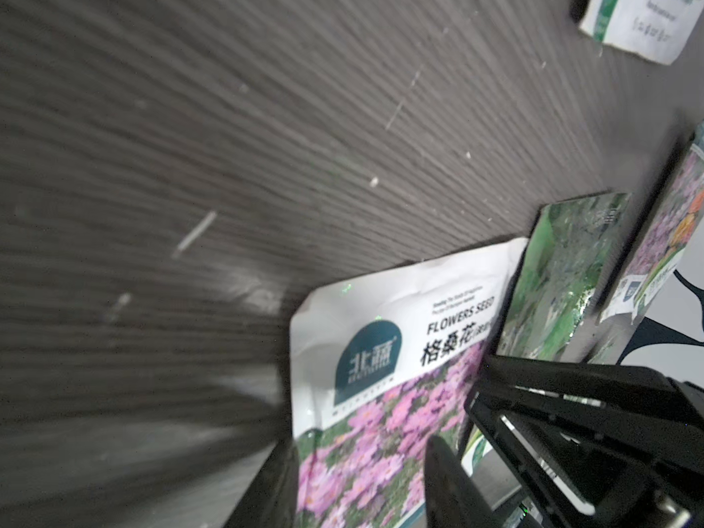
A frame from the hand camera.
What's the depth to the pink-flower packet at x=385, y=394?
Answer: 11.9 cm
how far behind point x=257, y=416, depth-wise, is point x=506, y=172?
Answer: 2.4 cm
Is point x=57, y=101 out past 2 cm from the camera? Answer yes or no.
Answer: yes
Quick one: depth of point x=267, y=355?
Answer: 8.1 cm
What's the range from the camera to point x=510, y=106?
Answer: 9.7 cm
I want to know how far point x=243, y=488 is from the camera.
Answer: 9.4 cm
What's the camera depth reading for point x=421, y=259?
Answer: 10.3 cm
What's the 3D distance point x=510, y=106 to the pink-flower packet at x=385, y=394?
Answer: 9.5 cm
